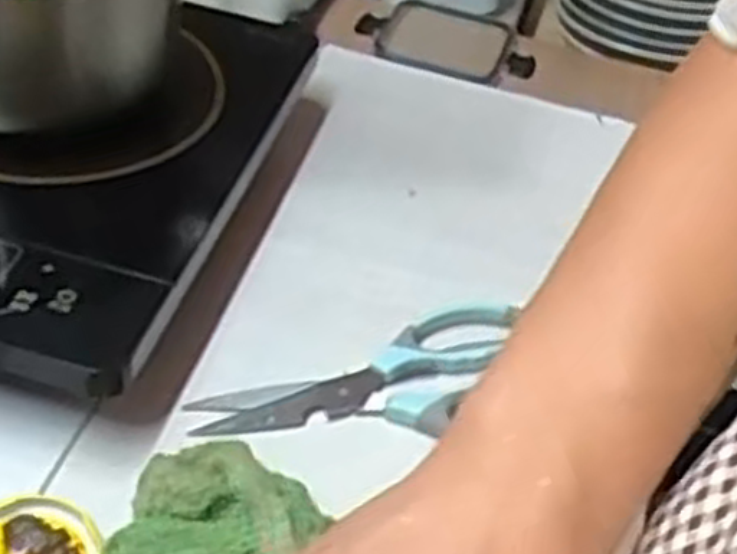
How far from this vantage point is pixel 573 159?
79.9cm

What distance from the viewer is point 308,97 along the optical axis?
2.566 ft

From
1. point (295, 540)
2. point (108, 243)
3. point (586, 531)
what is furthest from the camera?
point (108, 243)

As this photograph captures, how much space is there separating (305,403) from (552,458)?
0.923ft

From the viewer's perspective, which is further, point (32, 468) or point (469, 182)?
point (469, 182)

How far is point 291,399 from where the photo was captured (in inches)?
22.82

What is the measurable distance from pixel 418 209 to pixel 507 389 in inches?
16.02

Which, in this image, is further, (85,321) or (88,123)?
(88,123)

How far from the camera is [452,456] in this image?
0.323 m

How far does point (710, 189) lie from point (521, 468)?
110 millimetres

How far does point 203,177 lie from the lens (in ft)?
2.374

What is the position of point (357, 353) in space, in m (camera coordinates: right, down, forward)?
(-0.006, 0.043, 0.624)

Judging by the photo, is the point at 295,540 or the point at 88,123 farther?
the point at 88,123

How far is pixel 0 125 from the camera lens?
2.020 feet

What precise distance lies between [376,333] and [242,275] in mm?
88

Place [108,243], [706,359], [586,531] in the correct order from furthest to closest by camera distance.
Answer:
[108,243] > [706,359] > [586,531]

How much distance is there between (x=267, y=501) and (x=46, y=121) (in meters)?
0.267

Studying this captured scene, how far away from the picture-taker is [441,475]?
320 millimetres

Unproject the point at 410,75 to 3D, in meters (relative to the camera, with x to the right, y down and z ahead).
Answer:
(0.034, -0.159, 0.856)

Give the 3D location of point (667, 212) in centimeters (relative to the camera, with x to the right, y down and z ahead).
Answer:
(9.5, -2.1, 35.0)

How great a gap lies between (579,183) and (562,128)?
6.3cm

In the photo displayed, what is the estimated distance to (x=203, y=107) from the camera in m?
0.679

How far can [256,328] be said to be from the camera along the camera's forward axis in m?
0.619
